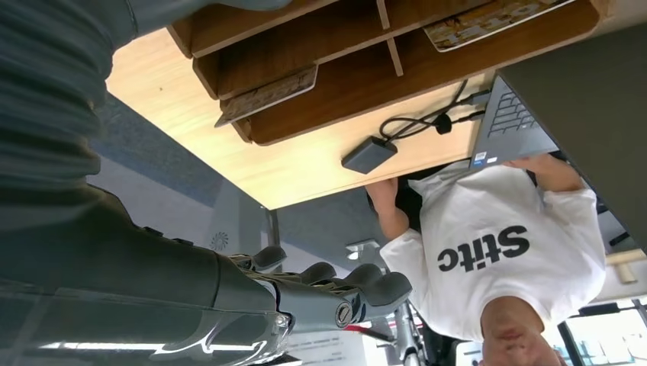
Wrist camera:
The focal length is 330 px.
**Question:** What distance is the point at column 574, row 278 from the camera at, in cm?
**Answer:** I'd estimate 72.6 centimeters.

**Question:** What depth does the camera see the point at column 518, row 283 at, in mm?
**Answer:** Maybe 756 millimeters.

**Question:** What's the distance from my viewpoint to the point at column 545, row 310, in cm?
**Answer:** About 72.9 centimeters from the camera.

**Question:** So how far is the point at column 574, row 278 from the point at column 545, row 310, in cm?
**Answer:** Best guess: 9.5 centimeters.

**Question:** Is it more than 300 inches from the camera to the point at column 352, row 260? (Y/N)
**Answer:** N.

